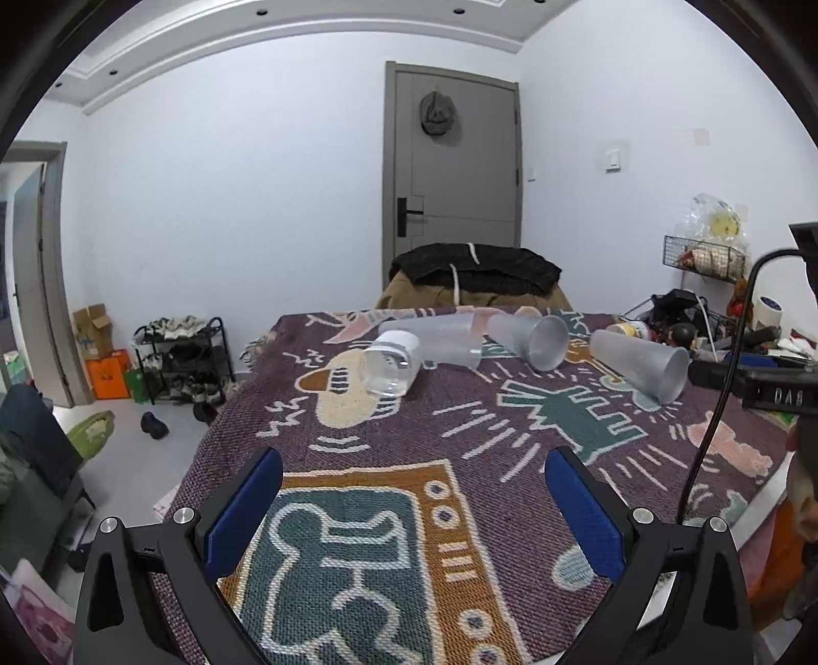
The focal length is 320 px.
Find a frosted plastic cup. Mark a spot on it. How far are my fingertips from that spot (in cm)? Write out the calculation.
Where the fingertips would meet: at (411, 437), depth ~ 13.1 cm
Frosted plastic cup: at (541, 340), depth ~ 44.6 cm
Ahead = object depth - fingertip depth = 44.6 - 13.1 = 31.5 cm
Right of the fingertips ~ 19.5 cm
Down from the fingertips ~ -5.7 cm
Straight-line distance = sqrt(ahead**2 + right**2 + down**2) = sqrt(31.5**2 + 19.5**2 + (-5.7)**2) = 37.5 cm
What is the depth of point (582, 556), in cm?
16.9
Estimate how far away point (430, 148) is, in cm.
158.6
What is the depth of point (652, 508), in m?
0.193
